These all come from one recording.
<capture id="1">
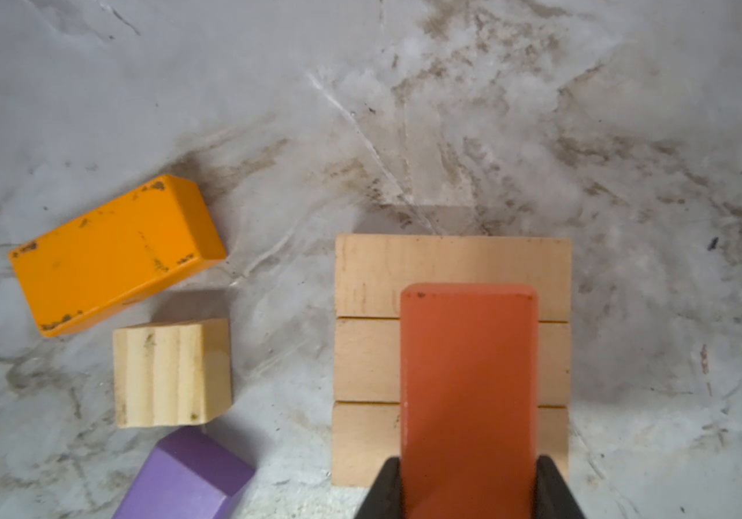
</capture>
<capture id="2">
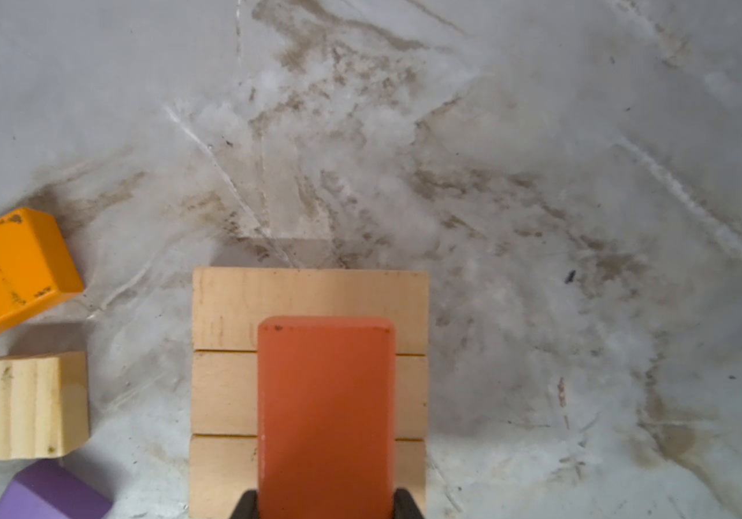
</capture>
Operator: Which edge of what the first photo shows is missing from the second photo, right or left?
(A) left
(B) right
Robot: (A)
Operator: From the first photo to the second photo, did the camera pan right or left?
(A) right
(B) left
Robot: (A)
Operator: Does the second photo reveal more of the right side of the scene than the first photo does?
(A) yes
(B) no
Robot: (A)
